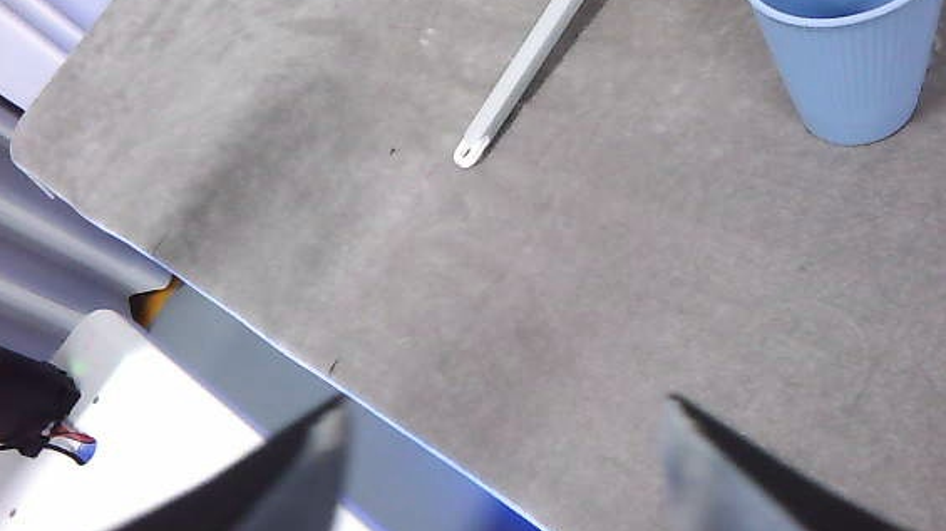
**Question:** Say whether the grey handle is less than 88 cm from the pincer tips. (Y/N)
**Answer:** Y

